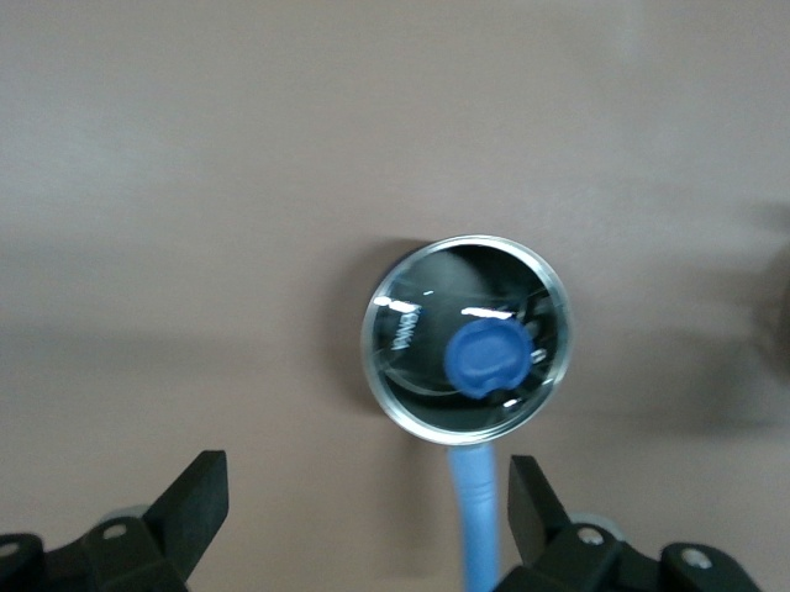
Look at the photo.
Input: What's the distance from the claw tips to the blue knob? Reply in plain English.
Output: roughly 7.3 inches
